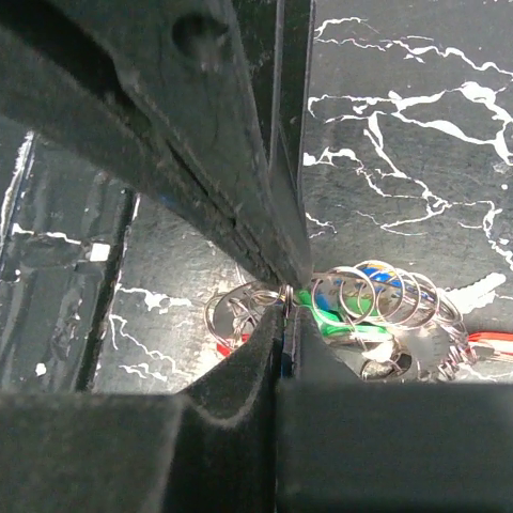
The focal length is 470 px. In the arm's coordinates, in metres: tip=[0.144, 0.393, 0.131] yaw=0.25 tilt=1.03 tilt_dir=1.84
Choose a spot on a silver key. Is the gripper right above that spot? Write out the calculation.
Silver key: pixel (488, 355)
Spot straight below the gripper: (301, 324)
Error right in the picture ≈ 0.102 m
Error up in the picture ≈ -0.018 m
Picture right, in the arm's axes = (cos(yaw), sin(yaw)) = (cos(0.25), sin(0.25)) = (0.969, 0.247)
Picture up, in the arm's axes = (-sin(yaw), cos(yaw)) = (-0.247, 0.969)
Move = error right · picture right + error up · picture up = 0.102 · (0.969, 0.247) + (-0.018) · (-0.247, 0.969) = (0.103, 0.008) m
New position = tip + move = (0.144, 0.393) + (0.103, 0.008) = (0.247, 0.401) m
Length of the move = √(0.103² + 0.008²) = 0.103 m
Lined up (within 0.02 m)? 0.103 ≥ 0.02, so no
